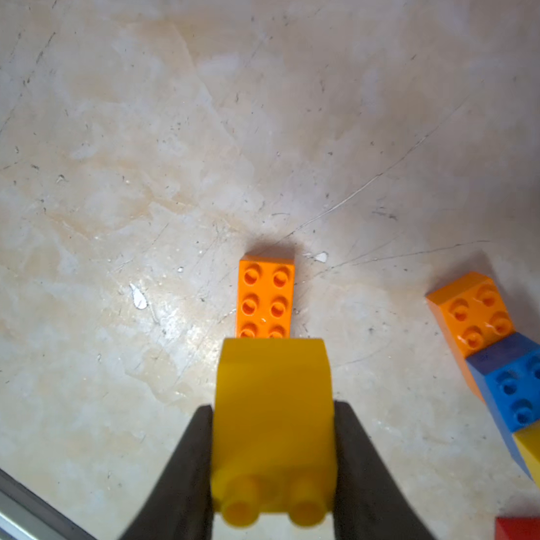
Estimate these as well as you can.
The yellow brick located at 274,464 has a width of 3.0cm.
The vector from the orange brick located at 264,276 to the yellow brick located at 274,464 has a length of 11.2cm.
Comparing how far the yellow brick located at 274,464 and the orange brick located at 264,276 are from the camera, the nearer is the yellow brick.
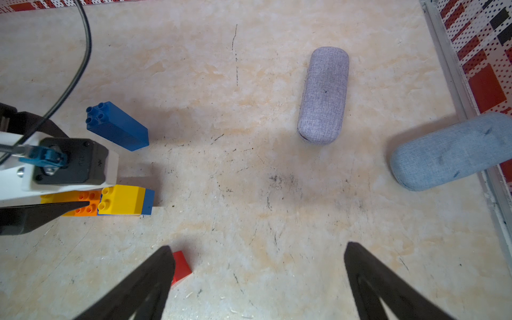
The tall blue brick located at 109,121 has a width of 4.4cm.
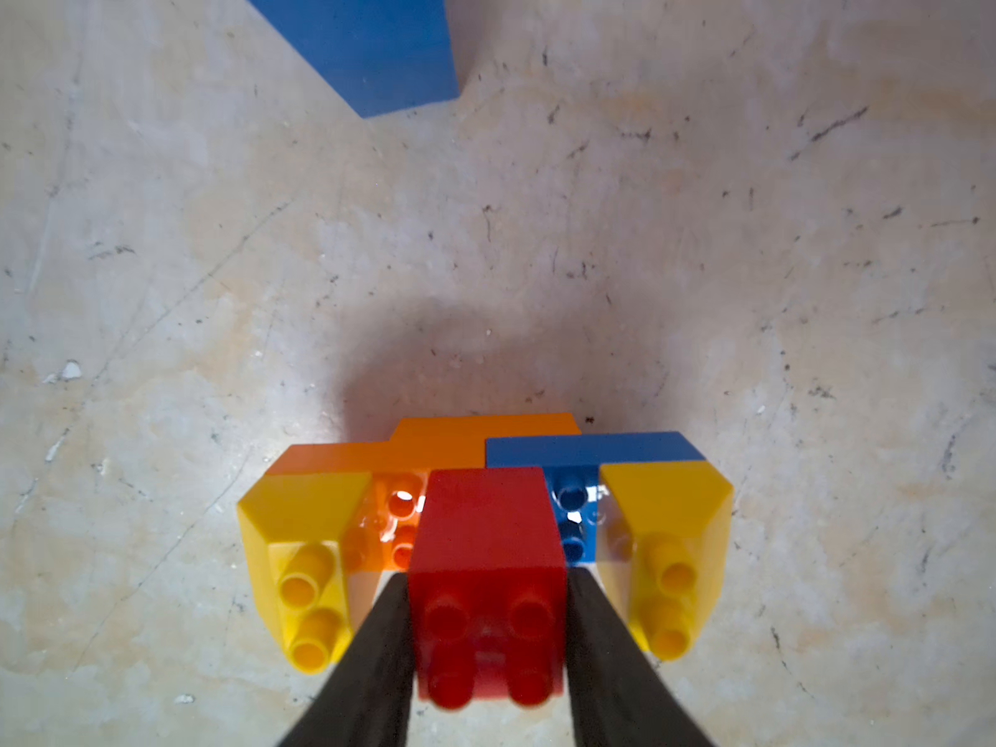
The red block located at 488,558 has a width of 3.0cm.
